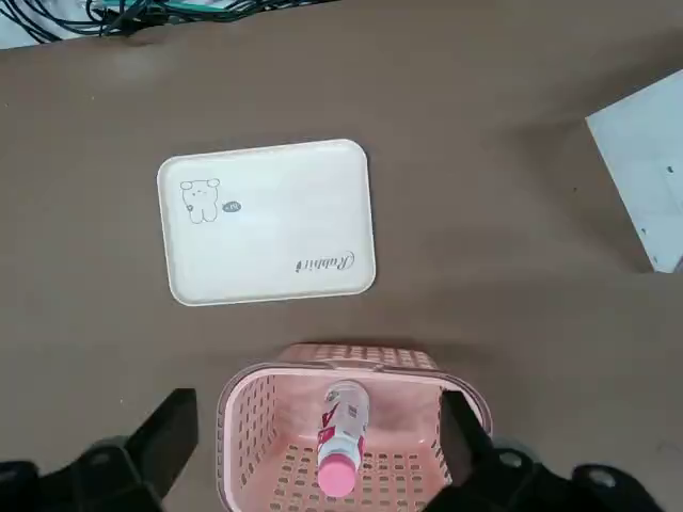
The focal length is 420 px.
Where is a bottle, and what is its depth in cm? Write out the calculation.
Position in the image: (343, 431)
Edge pixels: (318, 435), (364, 442)
Size in the image = sqrt((364 - 318)^2 + (442 - 435)^2) = 47 px
True size: about 5.4 cm
Distance from the camera = focal length * true size / size in the image = 420 * 5.4 / 47 = 48.3 cm
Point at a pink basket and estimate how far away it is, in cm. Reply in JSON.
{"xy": [271, 402], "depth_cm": 59.8}
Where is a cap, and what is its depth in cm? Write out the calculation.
Position in the image: (335, 472)
Edge pixels: (318, 475), (354, 475)
Size in the image = 354 - 318 = 36 px
True size: about 3.7 cm
Distance from the camera = focal length * true size / size in the image = 420 * 3.7 / 36 = 43.2 cm
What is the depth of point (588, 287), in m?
0.59
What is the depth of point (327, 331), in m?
0.62
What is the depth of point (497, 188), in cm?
58.4
